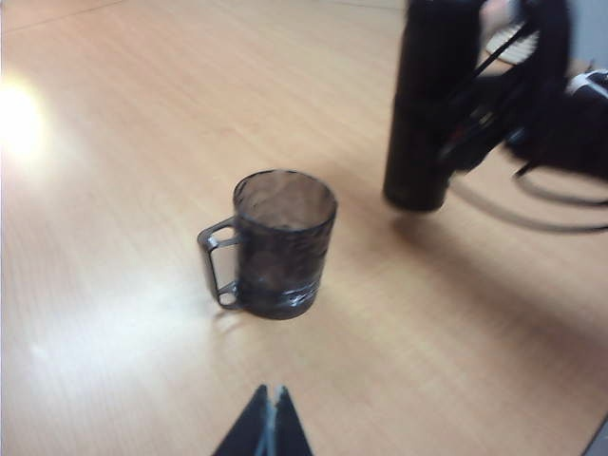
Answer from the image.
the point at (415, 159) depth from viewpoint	393 millimetres
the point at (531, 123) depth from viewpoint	308 millimetres
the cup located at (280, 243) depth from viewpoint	292 millimetres
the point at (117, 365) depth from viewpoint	302 millimetres
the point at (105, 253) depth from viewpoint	381 millimetres
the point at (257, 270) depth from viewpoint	313 millimetres
